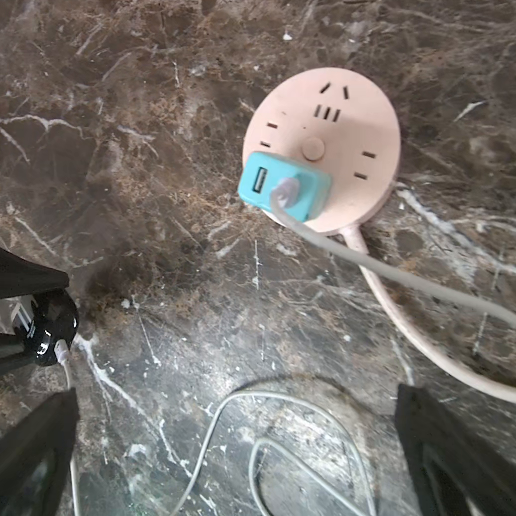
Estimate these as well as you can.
The round pink socket disc located at [345, 129], relative to the gripper: left side or right side?

Right

My hand camera: how far up or down to the round pink socket disc located at [345, 129] from my aim? (in mm)

42mm up

left/right + up/down from the tool axis to the adapter located at [308, 185]
(in mm)

33mm right / 29mm up

